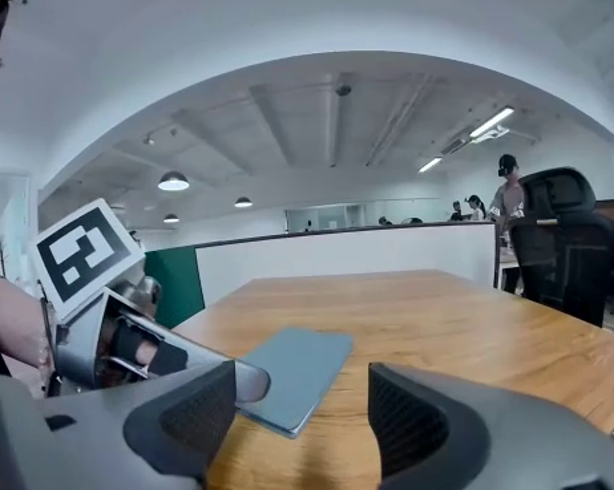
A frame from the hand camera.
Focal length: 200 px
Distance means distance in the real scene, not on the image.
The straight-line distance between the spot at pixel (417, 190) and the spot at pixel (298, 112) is 4.40 m.
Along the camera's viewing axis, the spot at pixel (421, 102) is 3.39 m out.
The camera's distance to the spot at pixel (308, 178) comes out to 6.34 m.
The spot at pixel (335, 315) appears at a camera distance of 0.49 m.
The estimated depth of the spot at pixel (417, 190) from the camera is 6.04 m.
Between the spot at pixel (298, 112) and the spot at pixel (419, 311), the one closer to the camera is the spot at pixel (419, 311).
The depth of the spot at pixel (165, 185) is 3.07 m.
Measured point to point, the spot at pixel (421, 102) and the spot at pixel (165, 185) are 5.14 m apart.
